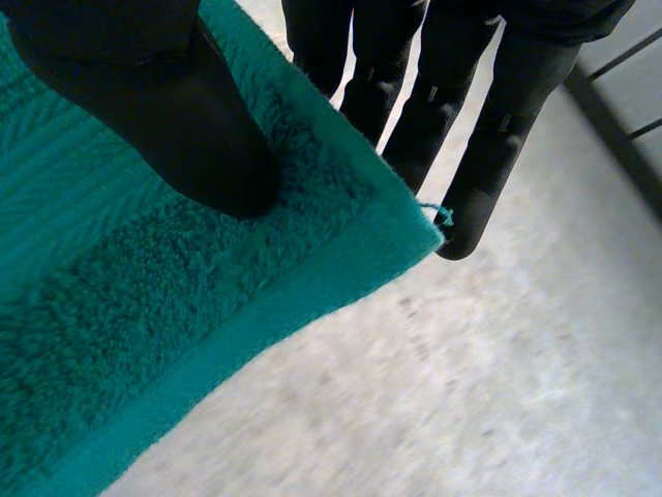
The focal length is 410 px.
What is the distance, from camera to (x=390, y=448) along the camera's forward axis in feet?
1.860

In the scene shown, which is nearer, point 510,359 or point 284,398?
point 284,398

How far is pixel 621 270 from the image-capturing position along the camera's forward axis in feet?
3.386

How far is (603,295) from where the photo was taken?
3.139 ft

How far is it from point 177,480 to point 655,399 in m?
1.045

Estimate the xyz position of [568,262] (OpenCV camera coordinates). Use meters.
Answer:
(0.555, 0.040, 0.932)

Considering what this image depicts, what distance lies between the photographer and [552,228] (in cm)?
94.9

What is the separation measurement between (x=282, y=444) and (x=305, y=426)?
0.037 meters

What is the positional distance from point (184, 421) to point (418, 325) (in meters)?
0.378

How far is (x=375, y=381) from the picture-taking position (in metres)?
0.588

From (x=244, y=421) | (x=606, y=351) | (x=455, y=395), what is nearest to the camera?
(x=244, y=421)

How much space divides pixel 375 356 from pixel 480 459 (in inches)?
9.78

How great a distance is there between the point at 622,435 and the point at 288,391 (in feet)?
2.481

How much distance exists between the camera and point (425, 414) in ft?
2.013

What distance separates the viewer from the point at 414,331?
65.2 cm

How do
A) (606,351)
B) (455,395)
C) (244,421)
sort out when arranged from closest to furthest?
(244,421) → (455,395) → (606,351)

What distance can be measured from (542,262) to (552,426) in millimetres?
332

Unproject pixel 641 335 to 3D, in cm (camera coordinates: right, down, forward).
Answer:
(76.4, 22.1, 98.1)

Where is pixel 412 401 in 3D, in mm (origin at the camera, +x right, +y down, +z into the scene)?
(127, 234, 610)

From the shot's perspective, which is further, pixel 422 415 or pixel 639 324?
pixel 639 324

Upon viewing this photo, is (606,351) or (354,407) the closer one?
(354,407)

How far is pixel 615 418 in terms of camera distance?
2.745 feet

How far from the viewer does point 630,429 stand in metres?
0.849
